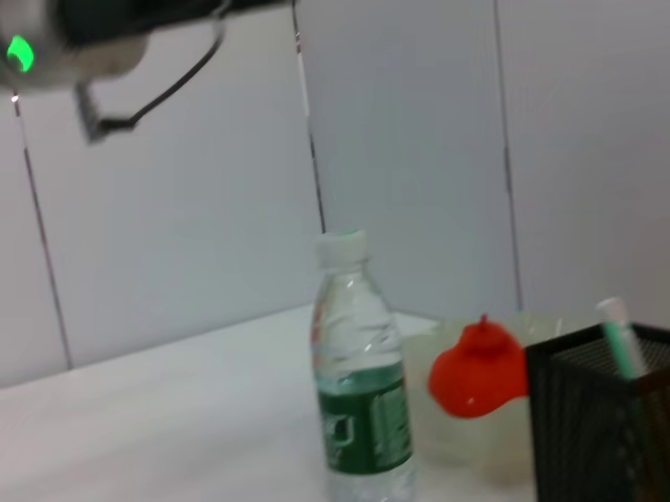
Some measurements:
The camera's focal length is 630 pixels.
Q: In this picture, how far from the camera is the pale-green fruit plate at (523, 327) (cm)?
A: 59.9 cm
Q: Distance of the green-tipped stick at (621, 335) from the lens (cm)?
A: 36.0 cm
Q: what is distance of the orange at (479, 369) to the camera
Answer in cm.
A: 51.2 cm
Q: For this image, determine the depth of point (209, 39). Answer in cm.
A: 93.9 cm
